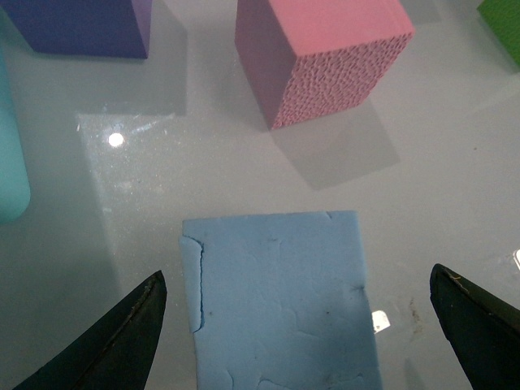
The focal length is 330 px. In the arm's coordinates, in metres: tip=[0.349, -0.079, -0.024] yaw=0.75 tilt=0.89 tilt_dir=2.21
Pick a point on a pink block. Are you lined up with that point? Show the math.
Pink block: pixel (337, 77)
Where the gripper would land if it went straight down: (288, 267)
Error right in the image ≈ 0.029 m
Error up in the image ≈ 0.092 m
Image right, in the arm's axes = (cos(yaw), sin(yaw)) = (cos(0.75), sin(0.75)) = (0.732, 0.682)
Image up, in the arm's axes = (-sin(yaw), cos(yaw)) = (-0.682, 0.732)
Move = error right × image right + error up × image up = 0.029 × (0.732, 0.682) + 0.092 × (-0.682, 0.732) = (-0.042, 0.087) m
Target = tip + move = (0.349, -0.079) + (-0.042, 0.087) = (0.307, 0.008) m
Length of the move = √((-0.042)² + 0.087²) = 0.097 m
Lined up (within 0.02 m)? 0.097 ≥ 0.02, so no
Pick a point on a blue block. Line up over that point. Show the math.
Blue block: pixel (280, 301)
Where the gripper would land if it went straight down: (288, 267)
Error right in the image ≈ -0.002 m
Error up in the image ≈ -0.010 m
Image right, in the arm's axes = (cos(yaw), sin(yaw)) = (cos(0.75), sin(0.75)) = (0.732, 0.682)
Image up, in the arm's axes = (-sin(yaw), cos(yaw)) = (-0.682, 0.732)
Move = error right × image right + error up × image up = -0.002 × (0.732, 0.682) + (-0.010) × (-0.682, 0.732) = (0.005, -0.009) m
Target = tip + move = (0.349, -0.079) + (0.005, -0.009) = (0.354, -0.088) m
Length of the move = √(0.005² + (-0.009)²) = 0.010 m
Lined up to begin with (within 0.02 m)? 0.010 < 0.02, so yes
